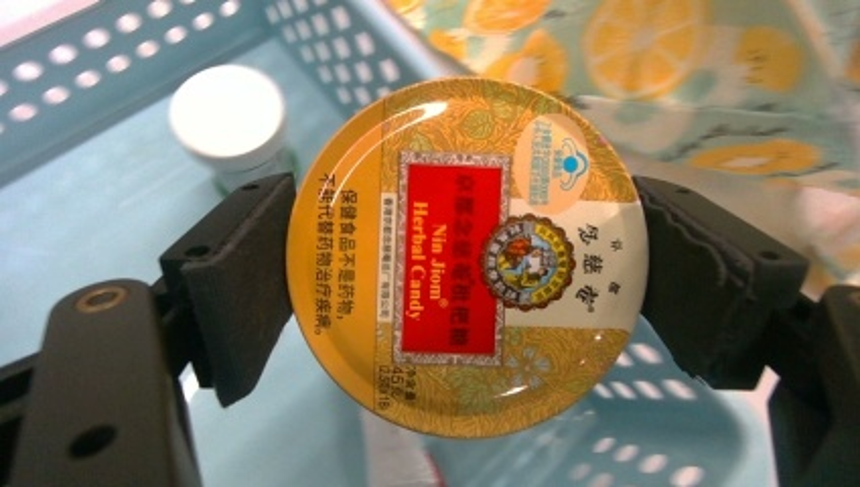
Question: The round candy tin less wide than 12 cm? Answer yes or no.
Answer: yes

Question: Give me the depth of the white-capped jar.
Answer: approx. 16.6 cm

